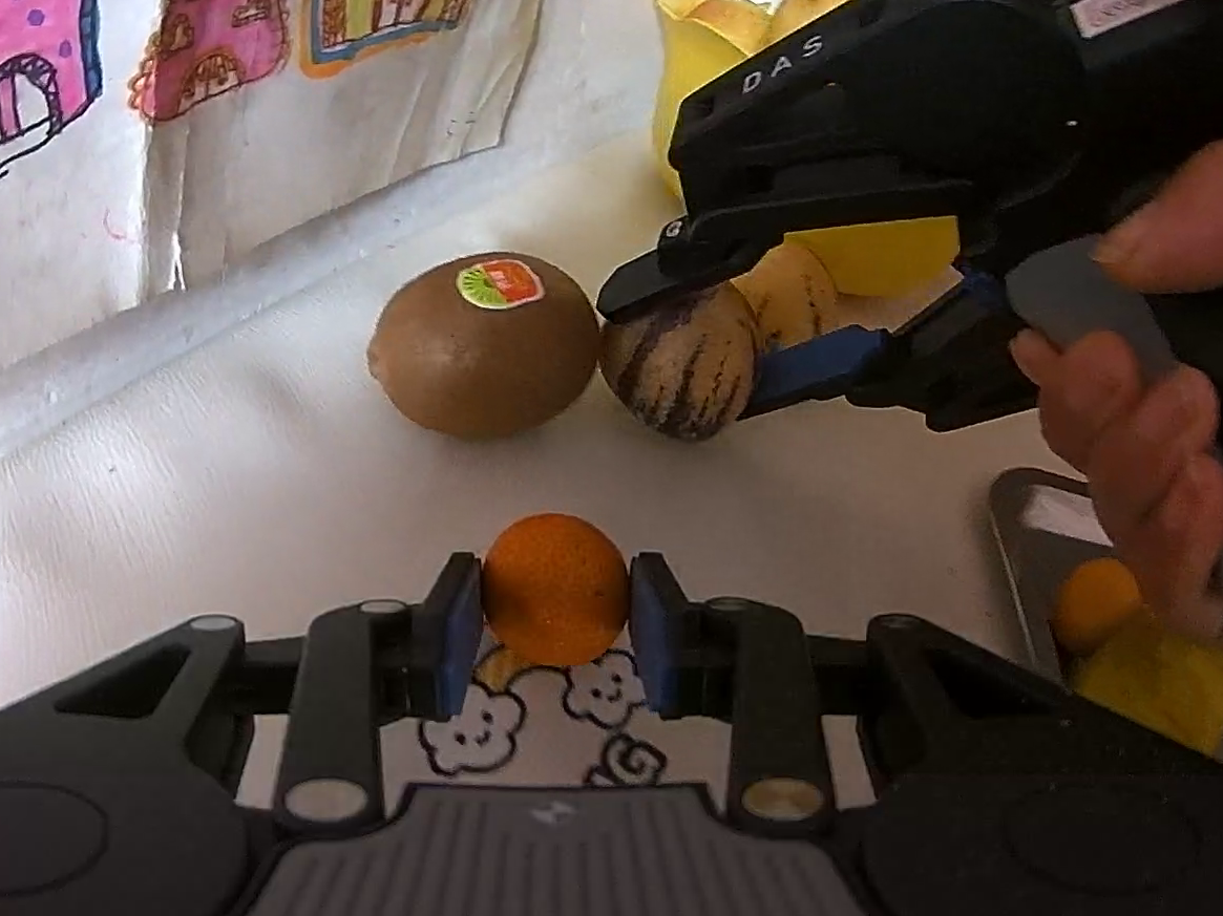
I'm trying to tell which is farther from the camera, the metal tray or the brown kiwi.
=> metal tray
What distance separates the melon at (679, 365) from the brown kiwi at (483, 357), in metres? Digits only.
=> 0.053
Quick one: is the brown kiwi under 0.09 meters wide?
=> Yes
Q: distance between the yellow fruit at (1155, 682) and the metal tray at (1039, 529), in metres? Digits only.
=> 0.110
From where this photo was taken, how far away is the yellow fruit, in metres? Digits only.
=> 0.158
